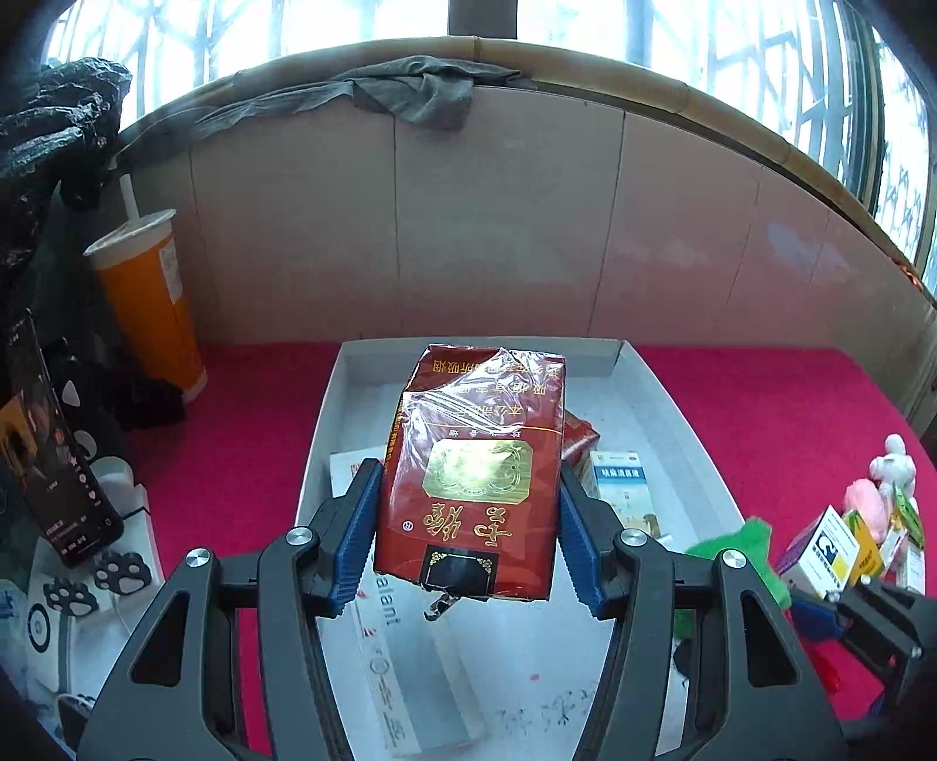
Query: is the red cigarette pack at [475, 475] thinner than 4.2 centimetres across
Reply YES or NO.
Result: NO
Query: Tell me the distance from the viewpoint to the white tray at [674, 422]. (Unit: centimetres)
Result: Around 24.2 centimetres
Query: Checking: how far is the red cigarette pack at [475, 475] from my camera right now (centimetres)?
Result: Around 10.3 centimetres
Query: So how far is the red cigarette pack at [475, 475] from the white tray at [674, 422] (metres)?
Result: Around 0.210 metres
